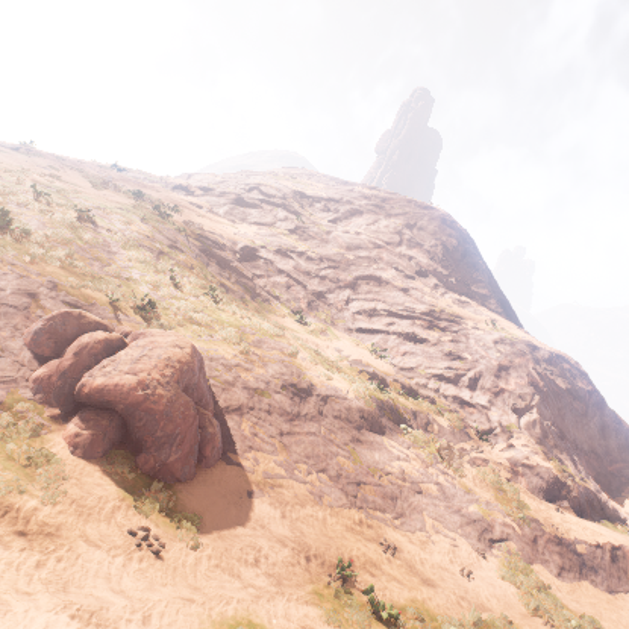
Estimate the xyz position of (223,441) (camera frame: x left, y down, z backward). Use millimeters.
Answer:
(2500, 3512, -14158)

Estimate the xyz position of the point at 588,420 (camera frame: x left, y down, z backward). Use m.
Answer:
(-18.63, 7.11, -32.37)

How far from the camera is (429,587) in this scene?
1306cm

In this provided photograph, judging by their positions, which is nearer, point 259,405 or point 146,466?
point 146,466

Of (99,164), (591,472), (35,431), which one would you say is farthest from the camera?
(99,164)

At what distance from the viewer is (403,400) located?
2223cm

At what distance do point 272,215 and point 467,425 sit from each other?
22.5 metres

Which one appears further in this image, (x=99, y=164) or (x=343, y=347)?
(x=99, y=164)

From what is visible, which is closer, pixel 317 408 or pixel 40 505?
pixel 40 505

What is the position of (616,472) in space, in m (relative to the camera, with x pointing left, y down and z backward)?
(-19.49, 10.08, -30.98)

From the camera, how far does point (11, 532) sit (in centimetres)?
892

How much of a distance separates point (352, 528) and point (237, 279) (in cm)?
1606

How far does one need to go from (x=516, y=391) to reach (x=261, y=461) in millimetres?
18736

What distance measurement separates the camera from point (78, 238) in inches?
755

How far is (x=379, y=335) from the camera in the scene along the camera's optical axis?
28836mm

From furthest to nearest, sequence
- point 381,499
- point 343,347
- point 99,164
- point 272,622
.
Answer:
point 99,164 → point 343,347 → point 381,499 → point 272,622

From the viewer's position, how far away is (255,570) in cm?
1064

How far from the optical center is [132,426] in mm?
12010

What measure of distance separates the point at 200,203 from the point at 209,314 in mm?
18512

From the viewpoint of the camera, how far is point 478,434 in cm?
2339

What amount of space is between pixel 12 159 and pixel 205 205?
12838mm

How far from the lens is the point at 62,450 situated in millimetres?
11270

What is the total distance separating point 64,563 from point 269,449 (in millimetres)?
6736
